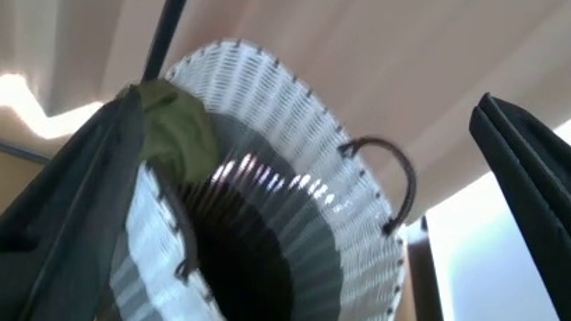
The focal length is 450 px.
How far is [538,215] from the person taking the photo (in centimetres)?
13.8

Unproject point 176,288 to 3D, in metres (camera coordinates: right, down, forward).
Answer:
(-0.111, 0.129, 0.471)

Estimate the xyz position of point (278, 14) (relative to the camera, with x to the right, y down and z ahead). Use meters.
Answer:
(-0.013, -0.264, 0.806)

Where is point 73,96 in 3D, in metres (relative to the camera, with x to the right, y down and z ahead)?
(-0.450, -0.136, 0.950)

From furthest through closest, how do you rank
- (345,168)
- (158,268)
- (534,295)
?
1. (534,295)
2. (345,168)
3. (158,268)

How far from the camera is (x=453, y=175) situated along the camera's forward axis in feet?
3.486

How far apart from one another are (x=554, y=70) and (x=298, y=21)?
47.0cm

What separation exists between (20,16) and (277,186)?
547 millimetres

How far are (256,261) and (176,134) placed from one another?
0.487 m

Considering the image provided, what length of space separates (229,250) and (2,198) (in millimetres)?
419

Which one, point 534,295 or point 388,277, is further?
point 534,295

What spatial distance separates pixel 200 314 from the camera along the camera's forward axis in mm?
443

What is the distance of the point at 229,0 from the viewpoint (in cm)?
76.2

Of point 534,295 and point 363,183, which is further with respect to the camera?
point 534,295

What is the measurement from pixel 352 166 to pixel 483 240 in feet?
1.748

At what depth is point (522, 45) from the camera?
0.787 m

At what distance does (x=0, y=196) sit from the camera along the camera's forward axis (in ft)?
2.624

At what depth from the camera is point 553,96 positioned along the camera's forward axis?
33.66 inches

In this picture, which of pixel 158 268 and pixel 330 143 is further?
pixel 330 143

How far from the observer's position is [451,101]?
35.72 inches

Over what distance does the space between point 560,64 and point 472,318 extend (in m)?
0.554

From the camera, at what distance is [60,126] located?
0.908 m

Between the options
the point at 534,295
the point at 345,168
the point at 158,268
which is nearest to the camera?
the point at 158,268
